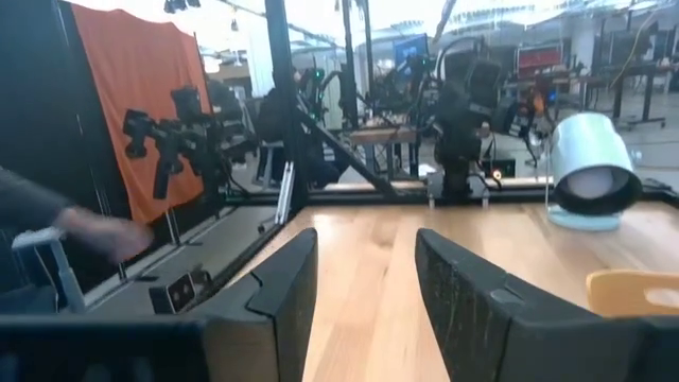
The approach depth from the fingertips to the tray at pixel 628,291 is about 152 millimeters.
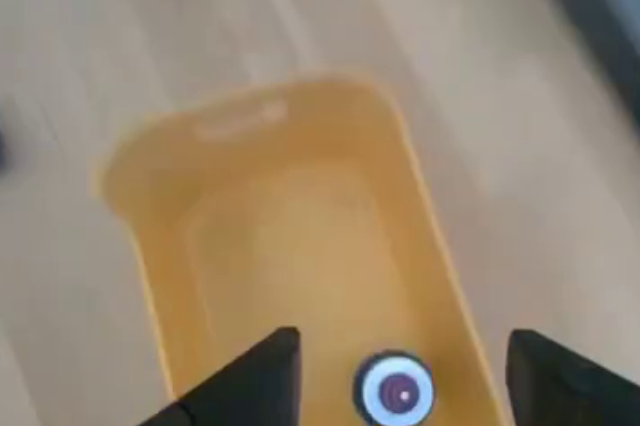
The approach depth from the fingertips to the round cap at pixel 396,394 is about 90 millimeters.
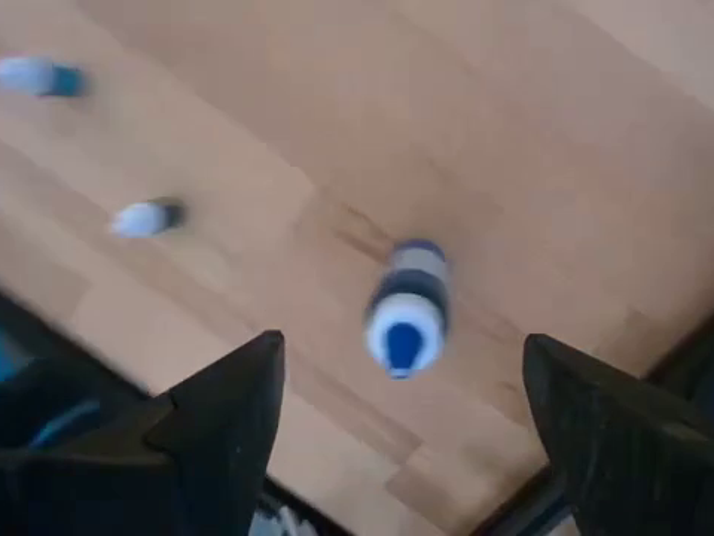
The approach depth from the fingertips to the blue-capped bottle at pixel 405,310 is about 67 millimeters.
